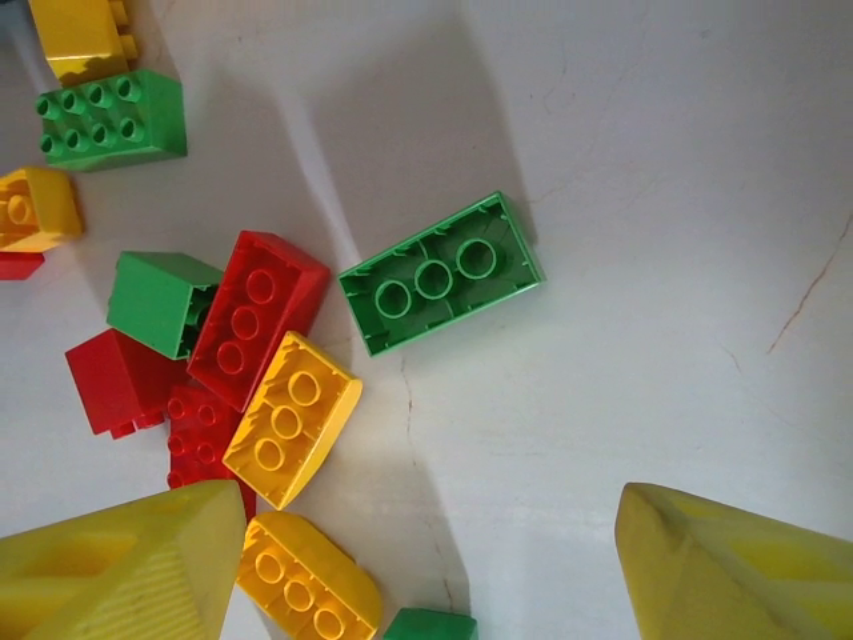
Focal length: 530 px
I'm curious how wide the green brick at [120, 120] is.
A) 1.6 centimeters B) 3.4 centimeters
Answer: B)
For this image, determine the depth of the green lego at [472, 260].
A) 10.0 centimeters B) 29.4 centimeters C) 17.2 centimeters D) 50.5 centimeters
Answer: C)
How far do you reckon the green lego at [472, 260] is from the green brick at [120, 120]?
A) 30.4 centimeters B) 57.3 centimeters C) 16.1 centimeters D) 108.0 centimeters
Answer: C)
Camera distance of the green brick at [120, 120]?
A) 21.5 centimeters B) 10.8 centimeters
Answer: A)
